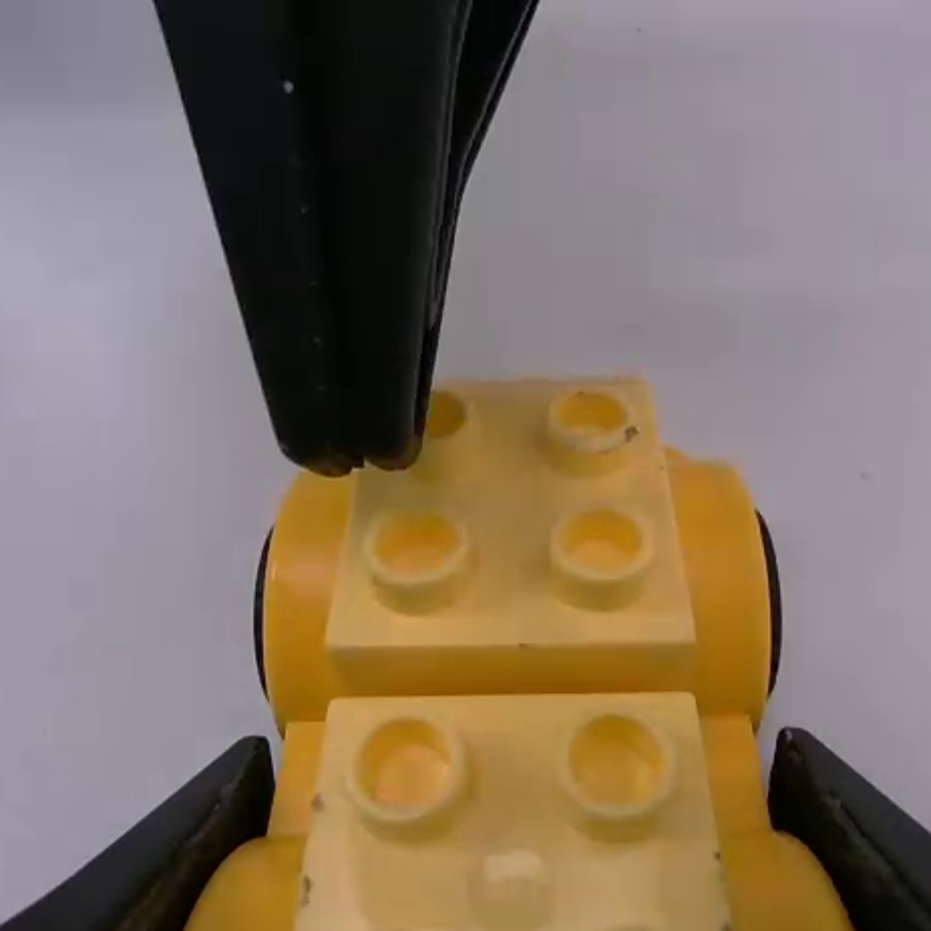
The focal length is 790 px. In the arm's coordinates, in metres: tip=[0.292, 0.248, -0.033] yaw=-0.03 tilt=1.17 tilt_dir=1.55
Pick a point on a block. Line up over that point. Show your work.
Block: at (489, 829)
Where the gripper would land: (526, 781)
Error right in the image ≈ -0.003 m
Error up in the image ≈ -0.015 m
Image right, in the arm's axes = (cos(yaw), sin(yaw)) = (cos(-0.03), sin(-0.03)) = (1.000, -0.030)
Image up, in the arm's axes = (-sin(yaw), cos(yaw)) = (0.030, 1.000)
Move = error right × image right + error up × image up = -0.003 × (1.000, -0.030) + (-0.015) × (0.030, 1.000) = (-0.003, -0.015) m
Goal = tip + move = (0.292, 0.248) + (-0.003, -0.015) = (0.289, 0.233) m
Length of the move = √((-0.003)² + (-0.015)²) = 0.015 m
Lined up to begin with (within 0.02 m)? 0.015 < 0.02, so yes
